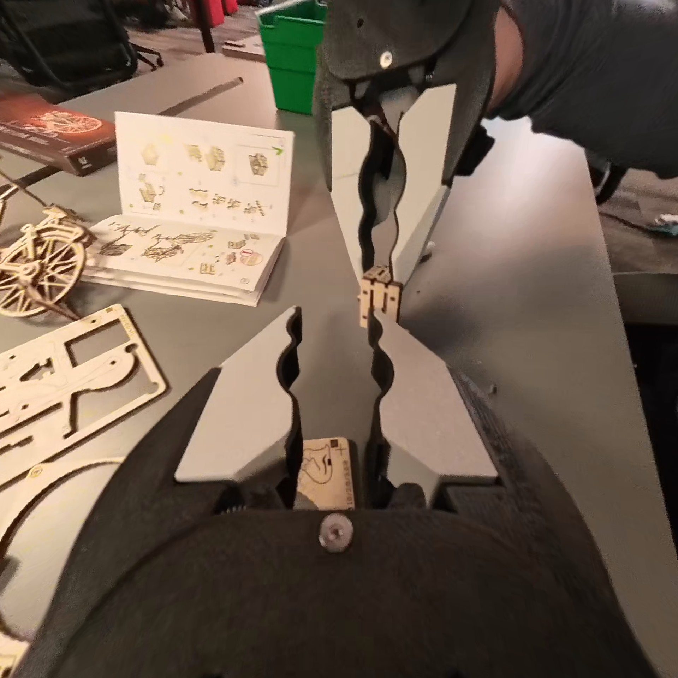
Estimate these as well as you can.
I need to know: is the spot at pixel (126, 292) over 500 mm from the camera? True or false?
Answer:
False
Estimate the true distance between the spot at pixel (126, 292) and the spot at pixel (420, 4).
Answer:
251 mm
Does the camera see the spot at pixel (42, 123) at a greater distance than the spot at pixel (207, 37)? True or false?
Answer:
False
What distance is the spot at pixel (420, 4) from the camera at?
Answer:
124 mm
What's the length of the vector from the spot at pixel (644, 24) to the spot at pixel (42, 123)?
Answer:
574 mm
